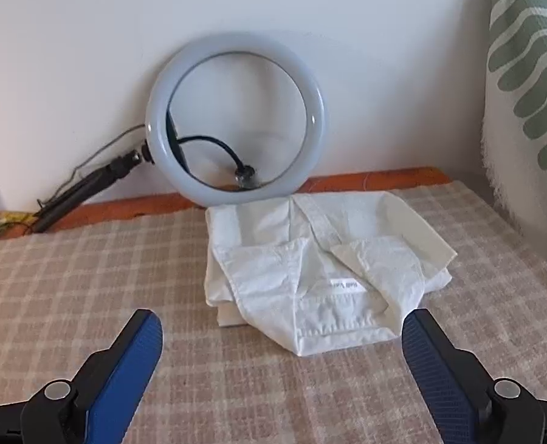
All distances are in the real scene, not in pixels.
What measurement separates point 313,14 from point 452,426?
1.780 feet

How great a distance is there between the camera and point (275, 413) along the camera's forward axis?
0.788ft

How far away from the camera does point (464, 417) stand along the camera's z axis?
0.063 meters

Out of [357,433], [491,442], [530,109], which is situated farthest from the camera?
[530,109]

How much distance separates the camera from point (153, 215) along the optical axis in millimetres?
530

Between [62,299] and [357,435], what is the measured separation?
331 mm

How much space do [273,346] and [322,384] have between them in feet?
0.193

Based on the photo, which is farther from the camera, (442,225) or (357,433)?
(442,225)

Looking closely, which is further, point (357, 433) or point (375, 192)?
point (375, 192)

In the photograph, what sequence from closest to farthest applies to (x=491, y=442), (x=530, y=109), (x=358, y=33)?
(x=491, y=442) → (x=530, y=109) → (x=358, y=33)

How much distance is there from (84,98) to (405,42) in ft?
1.680

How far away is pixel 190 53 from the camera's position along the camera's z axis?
1.591 ft

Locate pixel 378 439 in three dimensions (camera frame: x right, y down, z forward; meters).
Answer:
(0.069, 0.146, 0.211)

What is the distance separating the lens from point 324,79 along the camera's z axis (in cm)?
53.0

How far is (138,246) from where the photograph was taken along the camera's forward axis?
458mm

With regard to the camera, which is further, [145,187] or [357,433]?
[145,187]

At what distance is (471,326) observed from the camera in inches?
11.36

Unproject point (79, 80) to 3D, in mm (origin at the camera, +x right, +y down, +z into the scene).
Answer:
(-305, -219, 495)

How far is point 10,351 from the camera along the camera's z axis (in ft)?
0.941

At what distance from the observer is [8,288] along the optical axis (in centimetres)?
38.0

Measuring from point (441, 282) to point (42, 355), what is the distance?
15.73 inches

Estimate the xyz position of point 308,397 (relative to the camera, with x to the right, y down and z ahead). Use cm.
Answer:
(2.5, 12.8, 25.0)

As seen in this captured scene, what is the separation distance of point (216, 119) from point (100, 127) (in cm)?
19.1
